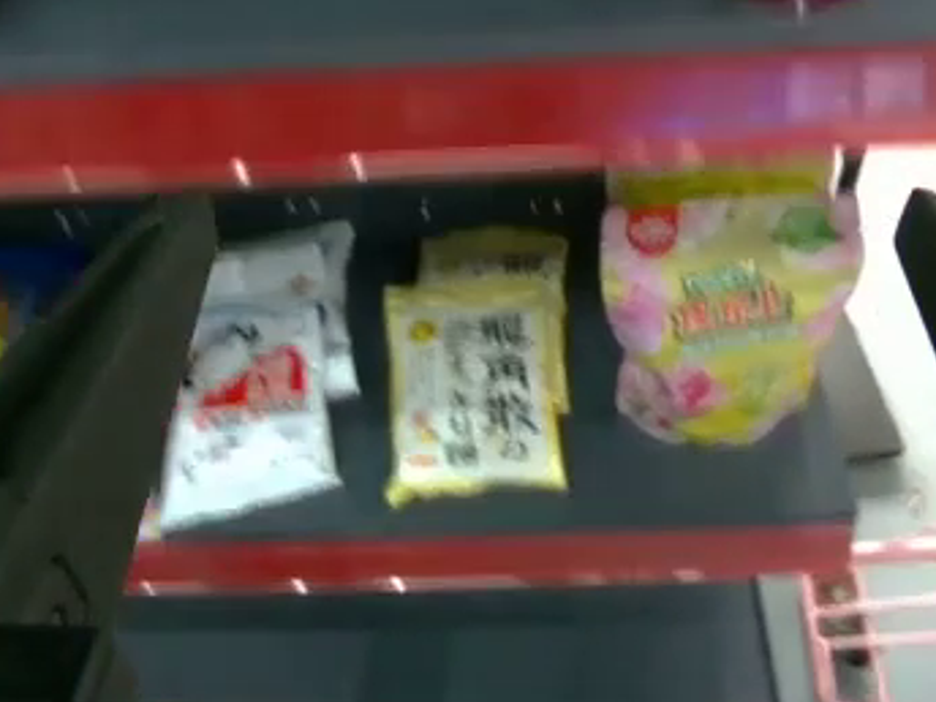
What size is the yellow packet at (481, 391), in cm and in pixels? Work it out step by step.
True size ≈ 12.7 cm
Opposite edges: (393, 394), (554, 390)
Apparent size = √((554 - 393)² + (394 - 390)²) = 161 px
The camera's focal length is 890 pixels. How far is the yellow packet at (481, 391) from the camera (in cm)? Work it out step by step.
Depth = focal length · true size / apparent size = 890 · 12.7 / 161 = 70.2 cm
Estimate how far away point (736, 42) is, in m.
0.333
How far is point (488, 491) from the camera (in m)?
0.671
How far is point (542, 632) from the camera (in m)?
0.984
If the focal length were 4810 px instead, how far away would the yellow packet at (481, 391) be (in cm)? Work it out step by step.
Depth = focal length · true size / apparent size = 4810 · 12.7 / 161 = 379.4 cm
